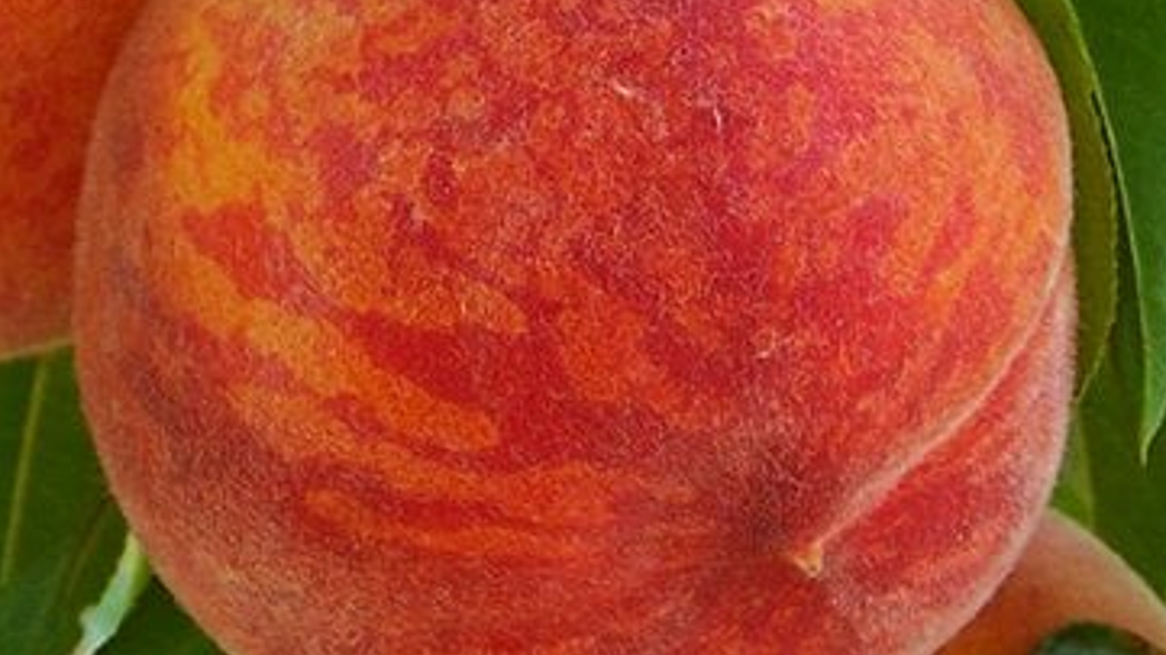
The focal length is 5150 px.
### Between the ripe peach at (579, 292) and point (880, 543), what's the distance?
~0.032 metres

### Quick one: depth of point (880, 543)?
~0.377 metres

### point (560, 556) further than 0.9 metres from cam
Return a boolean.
false

